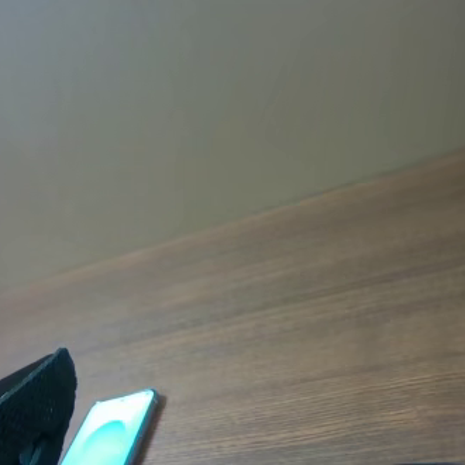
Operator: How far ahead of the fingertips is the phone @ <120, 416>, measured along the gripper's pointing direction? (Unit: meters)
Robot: 0.198
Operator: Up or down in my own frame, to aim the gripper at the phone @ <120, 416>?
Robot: down
